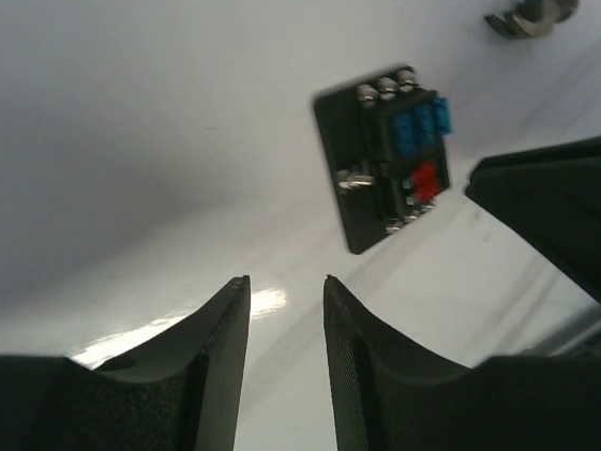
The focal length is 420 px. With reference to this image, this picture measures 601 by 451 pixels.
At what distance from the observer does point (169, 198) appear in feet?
0.55

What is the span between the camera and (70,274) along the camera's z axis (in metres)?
0.15

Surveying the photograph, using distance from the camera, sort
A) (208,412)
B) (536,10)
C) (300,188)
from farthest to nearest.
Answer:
(536,10) → (300,188) → (208,412)

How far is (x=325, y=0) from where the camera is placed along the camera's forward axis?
0.20 metres

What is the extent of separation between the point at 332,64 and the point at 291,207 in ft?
0.23

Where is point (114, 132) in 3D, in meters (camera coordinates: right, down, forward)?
(-0.069, -0.034, 0.152)

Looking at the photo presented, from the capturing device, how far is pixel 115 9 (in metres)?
0.15

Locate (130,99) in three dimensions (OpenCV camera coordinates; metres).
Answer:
(-0.063, -0.047, 0.153)

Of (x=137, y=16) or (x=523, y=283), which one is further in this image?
(x=523, y=283)

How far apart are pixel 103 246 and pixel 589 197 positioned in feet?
0.65

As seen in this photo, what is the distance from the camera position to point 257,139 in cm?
18.6

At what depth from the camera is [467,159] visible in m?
0.28

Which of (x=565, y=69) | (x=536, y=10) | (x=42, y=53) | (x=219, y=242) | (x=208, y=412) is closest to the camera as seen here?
(x=208, y=412)

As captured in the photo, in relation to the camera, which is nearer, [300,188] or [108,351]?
[108,351]

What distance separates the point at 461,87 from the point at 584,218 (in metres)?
0.12

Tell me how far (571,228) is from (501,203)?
1.18 inches

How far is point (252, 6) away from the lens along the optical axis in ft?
0.57

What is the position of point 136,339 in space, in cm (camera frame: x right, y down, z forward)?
(-6.7, 4.7, 16.9)

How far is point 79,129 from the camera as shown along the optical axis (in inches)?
5.72

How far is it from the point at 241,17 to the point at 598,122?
35.8 cm

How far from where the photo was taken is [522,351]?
36.8cm

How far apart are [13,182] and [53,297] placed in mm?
43

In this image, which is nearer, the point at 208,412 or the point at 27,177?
the point at 208,412
